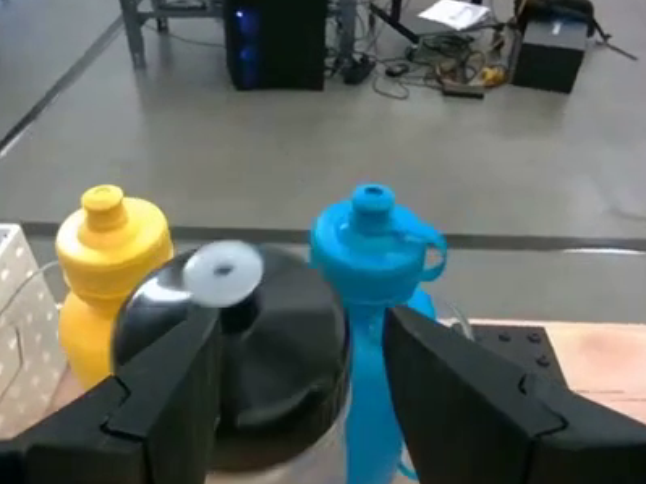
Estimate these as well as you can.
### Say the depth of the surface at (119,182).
It's 205.1 centimetres away.

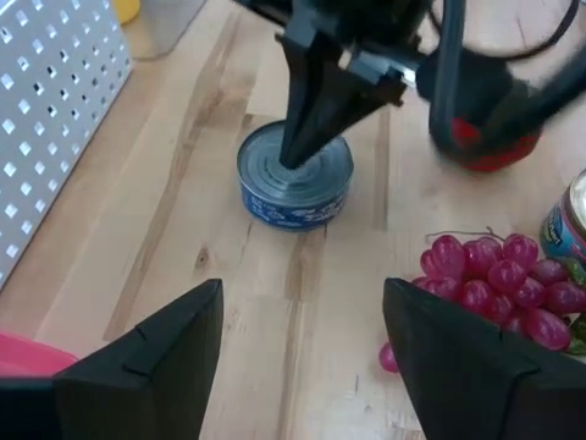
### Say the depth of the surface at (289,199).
It's 26.7 centimetres away.

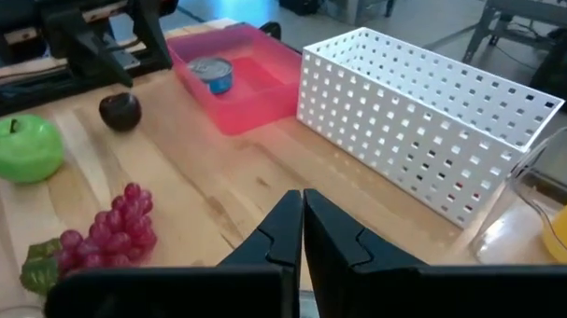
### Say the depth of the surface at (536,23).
It's 264.3 centimetres away.

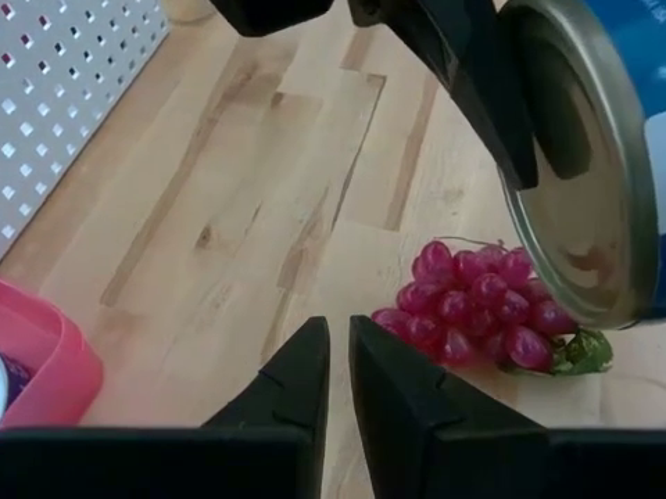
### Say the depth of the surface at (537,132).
It's 11.4 centimetres away.

